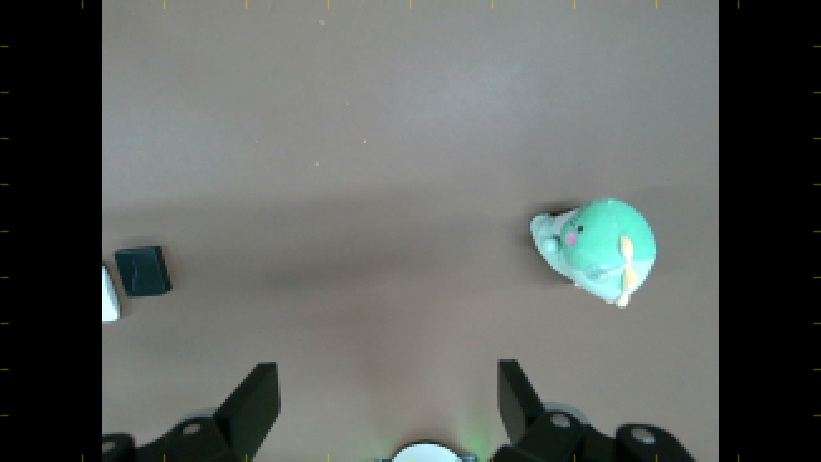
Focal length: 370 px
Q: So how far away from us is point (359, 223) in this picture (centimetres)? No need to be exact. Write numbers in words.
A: sixty centimetres
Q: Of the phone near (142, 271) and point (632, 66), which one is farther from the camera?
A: the phone near (142, 271)
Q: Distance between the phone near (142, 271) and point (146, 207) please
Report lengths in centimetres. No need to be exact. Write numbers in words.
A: eleven centimetres
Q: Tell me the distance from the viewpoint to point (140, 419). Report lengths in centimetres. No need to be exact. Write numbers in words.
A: seventy-one centimetres
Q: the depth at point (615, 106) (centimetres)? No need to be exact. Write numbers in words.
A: fifty-four centimetres
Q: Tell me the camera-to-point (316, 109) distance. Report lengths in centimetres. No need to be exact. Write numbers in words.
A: fifty-six centimetres
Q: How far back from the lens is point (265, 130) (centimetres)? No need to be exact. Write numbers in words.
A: fifty-seven centimetres
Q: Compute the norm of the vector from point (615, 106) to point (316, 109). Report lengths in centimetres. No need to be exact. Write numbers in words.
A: forty-four centimetres
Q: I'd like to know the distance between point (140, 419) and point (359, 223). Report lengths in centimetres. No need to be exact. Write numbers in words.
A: fifty-nine centimetres
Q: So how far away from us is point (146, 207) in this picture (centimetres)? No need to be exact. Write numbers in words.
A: sixty-one centimetres
